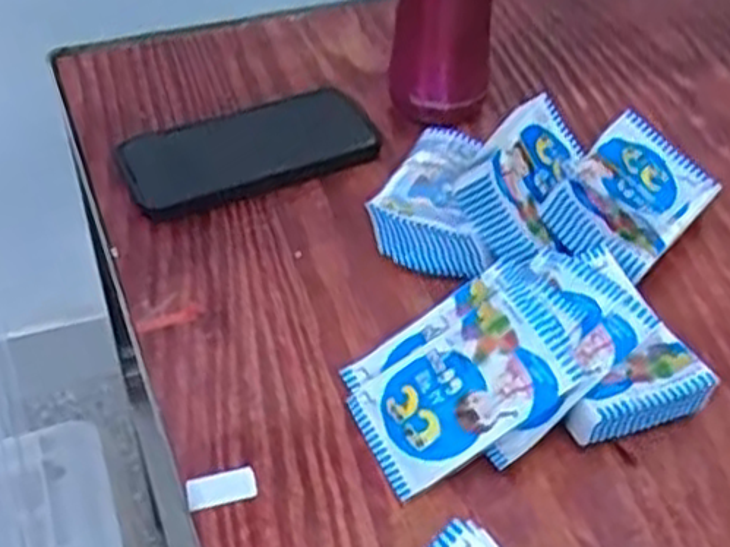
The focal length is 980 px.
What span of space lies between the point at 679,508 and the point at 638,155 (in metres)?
0.232

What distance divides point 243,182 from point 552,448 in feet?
0.885

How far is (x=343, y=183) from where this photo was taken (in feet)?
2.101

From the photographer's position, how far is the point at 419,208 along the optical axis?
591 millimetres

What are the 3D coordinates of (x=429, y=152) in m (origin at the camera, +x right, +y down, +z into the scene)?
(0.041, -0.077, 0.623)

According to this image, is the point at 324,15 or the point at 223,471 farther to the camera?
the point at 324,15

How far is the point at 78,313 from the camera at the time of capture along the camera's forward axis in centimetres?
123.7

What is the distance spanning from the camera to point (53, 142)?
0.943 m

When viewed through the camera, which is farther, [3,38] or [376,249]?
[3,38]

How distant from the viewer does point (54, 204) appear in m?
1.051

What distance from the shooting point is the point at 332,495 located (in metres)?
0.461

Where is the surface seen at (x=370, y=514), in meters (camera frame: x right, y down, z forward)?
(0.003, 0.112, 0.454)

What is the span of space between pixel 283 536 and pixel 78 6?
0.446 meters

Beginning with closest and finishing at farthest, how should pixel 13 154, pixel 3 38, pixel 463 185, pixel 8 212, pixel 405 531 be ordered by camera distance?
pixel 405 531 < pixel 463 185 < pixel 3 38 < pixel 13 154 < pixel 8 212

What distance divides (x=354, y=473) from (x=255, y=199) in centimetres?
22.1

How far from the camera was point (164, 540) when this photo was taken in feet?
3.797

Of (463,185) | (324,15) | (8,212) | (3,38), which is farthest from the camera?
(8,212)

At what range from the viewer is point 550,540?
443 millimetres

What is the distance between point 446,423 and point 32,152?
634 mm

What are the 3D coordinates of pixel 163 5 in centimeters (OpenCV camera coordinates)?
(-16.4, -21.8, 79.0)

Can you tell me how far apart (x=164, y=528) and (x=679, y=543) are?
825 mm

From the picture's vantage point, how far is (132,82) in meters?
0.724

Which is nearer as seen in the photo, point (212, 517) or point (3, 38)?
point (212, 517)
